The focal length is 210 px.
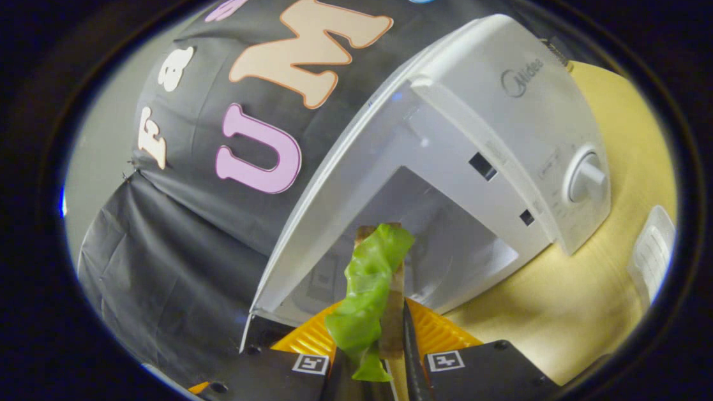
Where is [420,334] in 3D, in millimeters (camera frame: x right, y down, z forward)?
(32, 79, 81)

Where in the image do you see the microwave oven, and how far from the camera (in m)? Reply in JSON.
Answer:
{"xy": [473, 171], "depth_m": 0.104}

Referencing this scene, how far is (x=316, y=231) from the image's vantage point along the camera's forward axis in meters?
0.135

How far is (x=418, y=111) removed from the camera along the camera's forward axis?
0.089 m

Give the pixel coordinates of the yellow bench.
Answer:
[569,299]

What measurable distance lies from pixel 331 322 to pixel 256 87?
23.77 inches

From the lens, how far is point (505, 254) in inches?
6.70

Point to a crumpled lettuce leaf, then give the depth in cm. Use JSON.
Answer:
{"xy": [365, 299], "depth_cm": 9.4}

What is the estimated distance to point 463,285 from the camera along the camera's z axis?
197 millimetres

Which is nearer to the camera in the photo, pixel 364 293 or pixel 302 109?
pixel 364 293

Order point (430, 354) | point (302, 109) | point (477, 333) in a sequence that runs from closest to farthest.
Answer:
point (430, 354) → point (477, 333) → point (302, 109)

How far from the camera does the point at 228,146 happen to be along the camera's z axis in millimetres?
545

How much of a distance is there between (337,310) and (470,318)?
0.219m

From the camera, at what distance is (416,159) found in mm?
107

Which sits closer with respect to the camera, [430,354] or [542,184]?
[430,354]

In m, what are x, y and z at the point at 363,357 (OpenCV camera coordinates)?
(0.002, 0.091, 0.075)

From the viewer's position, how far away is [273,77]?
408mm

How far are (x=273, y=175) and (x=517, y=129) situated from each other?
2.127 feet

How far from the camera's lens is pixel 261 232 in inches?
31.36

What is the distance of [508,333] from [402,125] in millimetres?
264
